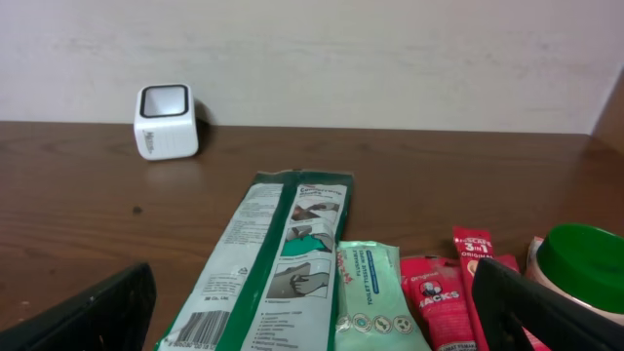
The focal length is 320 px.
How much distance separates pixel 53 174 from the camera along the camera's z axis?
0.459m

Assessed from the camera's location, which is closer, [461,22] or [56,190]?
[56,190]

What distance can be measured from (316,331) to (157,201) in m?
0.281

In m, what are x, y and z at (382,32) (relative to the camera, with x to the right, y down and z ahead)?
(0.123, -0.237, 0.528)

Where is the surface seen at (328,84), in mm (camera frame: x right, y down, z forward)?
(34, -163, 574)

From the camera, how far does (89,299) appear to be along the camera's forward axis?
0.070m

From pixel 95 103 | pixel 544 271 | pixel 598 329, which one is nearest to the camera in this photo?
pixel 598 329

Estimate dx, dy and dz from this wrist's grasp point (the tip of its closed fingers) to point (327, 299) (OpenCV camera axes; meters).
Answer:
(0.014, 0.062, 0.149)

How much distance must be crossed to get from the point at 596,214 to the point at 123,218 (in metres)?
0.588

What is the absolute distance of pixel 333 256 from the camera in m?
0.281

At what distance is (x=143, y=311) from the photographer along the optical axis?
85mm

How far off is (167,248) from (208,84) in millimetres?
345

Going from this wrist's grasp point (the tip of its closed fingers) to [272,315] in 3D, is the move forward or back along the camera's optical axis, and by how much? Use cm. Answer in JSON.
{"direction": "forward", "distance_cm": 14.7}

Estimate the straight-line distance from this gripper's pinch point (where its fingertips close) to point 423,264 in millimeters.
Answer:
226

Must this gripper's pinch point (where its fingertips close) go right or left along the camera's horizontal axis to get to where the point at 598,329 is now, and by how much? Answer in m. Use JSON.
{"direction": "right", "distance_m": 0.052}

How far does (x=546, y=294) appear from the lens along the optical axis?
68 millimetres

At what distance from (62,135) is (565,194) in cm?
82.0

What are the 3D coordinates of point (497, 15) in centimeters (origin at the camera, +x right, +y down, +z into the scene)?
(30.8, -26.0, 51.2)

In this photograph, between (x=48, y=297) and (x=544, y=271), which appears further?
(x=48, y=297)

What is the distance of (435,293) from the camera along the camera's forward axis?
0.846 ft

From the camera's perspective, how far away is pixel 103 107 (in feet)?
1.980

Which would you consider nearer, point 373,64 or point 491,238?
point 491,238

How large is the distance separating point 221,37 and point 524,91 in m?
0.551

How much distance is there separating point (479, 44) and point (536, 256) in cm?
41.0

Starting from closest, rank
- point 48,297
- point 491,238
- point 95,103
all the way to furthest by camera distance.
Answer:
1. point 48,297
2. point 491,238
3. point 95,103

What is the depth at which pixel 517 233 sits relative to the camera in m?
0.365

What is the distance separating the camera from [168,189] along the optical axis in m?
0.429
